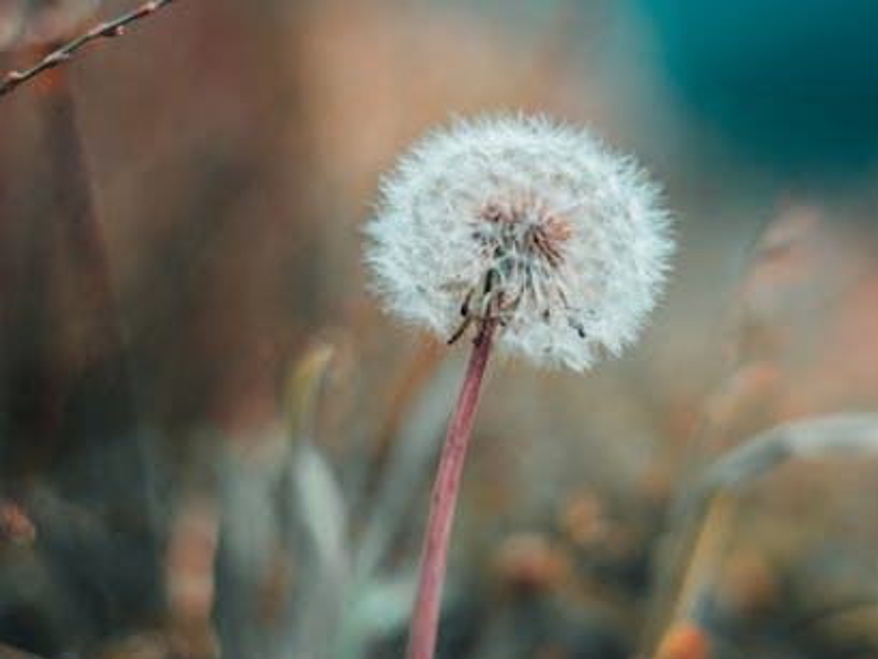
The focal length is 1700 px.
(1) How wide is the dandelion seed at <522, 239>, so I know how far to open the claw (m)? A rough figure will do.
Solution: 0.04 m.
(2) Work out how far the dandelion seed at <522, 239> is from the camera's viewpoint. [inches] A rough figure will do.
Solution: 10 in.
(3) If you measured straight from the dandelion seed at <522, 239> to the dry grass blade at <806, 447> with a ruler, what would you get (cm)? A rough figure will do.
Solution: 8 cm.
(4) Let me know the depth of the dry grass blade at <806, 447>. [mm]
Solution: 302 mm.
